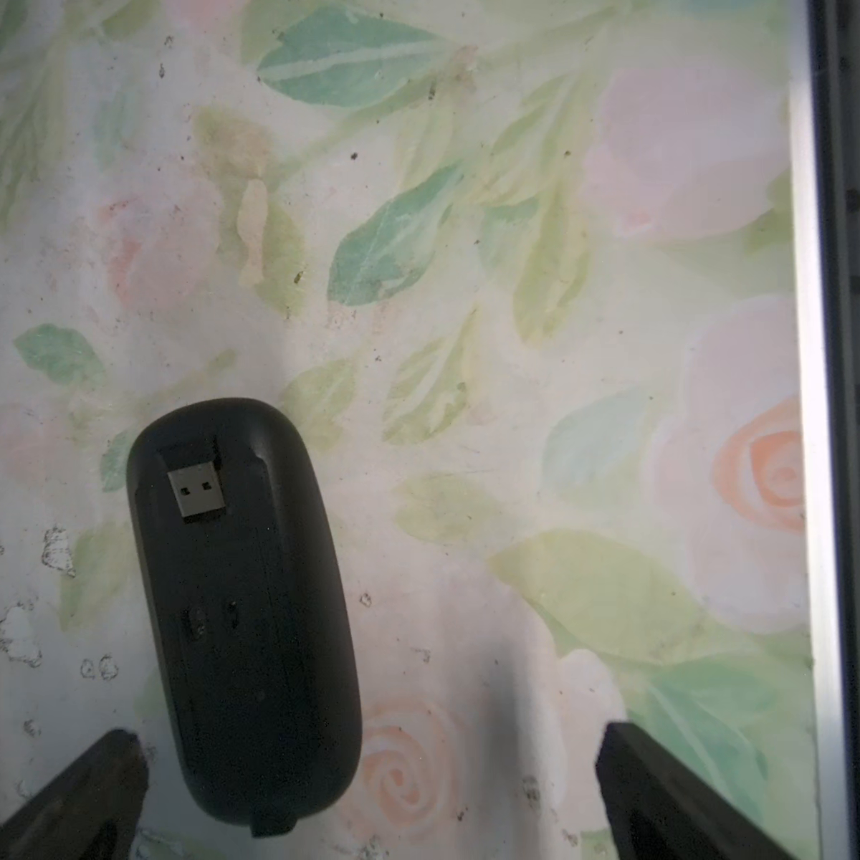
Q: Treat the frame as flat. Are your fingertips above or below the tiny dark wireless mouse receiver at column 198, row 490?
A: Below
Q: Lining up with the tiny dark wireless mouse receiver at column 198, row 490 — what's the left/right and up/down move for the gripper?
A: Left: 0.045 m and up: 0.024 m
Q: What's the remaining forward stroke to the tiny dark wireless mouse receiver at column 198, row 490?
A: 0.047 m
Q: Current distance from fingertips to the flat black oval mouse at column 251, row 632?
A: 0.044 m
